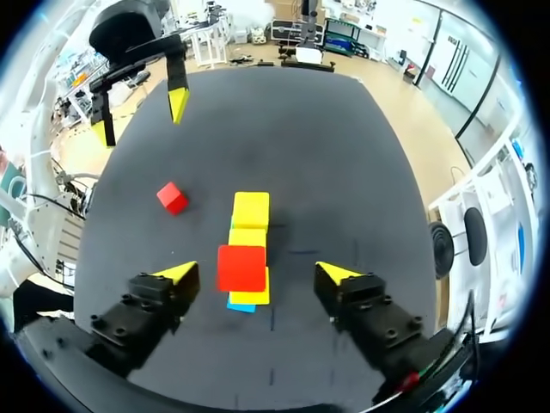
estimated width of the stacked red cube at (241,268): 0.03 m
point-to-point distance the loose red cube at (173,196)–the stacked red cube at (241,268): 0.17 m
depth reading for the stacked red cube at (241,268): 0.11 m
